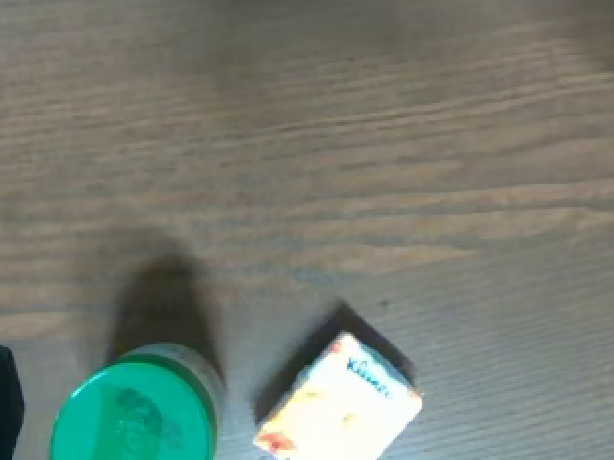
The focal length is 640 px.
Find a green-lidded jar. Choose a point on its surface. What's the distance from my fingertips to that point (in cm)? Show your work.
Where the fingertips would meet: at (313, 385), depth ≈ 9.5 cm
Green-lidded jar: at (137, 423), depth ≈ 25.8 cm
Ahead = object depth - fingertip depth = 25.8 - 9.5 = 16.3 cm
Right of the fingertips ≈ -7.3 cm
Down from the fingertips ≈ 7.3 cm
Distance = √(ahead² + right² + down²) = √(16.3² + (-7.3)² + 7.3²) = 19.3 cm
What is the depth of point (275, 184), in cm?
36.5
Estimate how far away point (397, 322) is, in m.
0.356
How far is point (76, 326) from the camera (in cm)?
34.3
